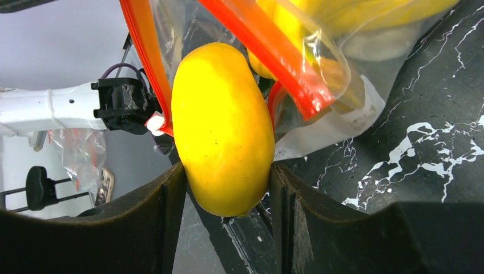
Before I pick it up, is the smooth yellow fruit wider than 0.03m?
Yes
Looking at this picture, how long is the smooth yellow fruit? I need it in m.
0.094m
